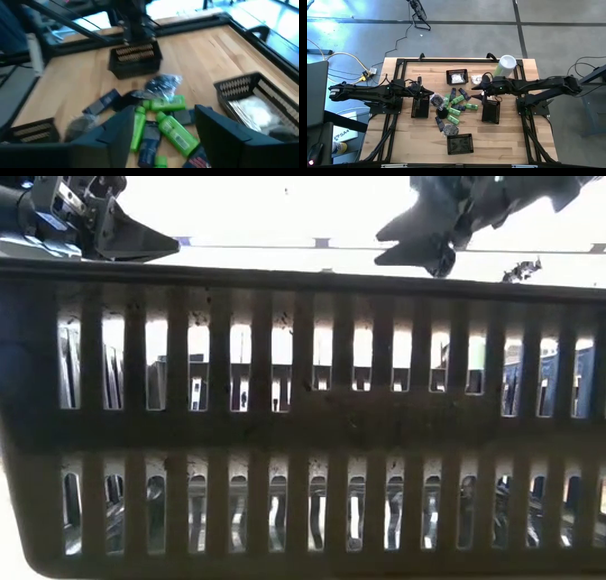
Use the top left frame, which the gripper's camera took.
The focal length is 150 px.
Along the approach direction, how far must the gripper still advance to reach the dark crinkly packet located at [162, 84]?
28.0 centimetres more.
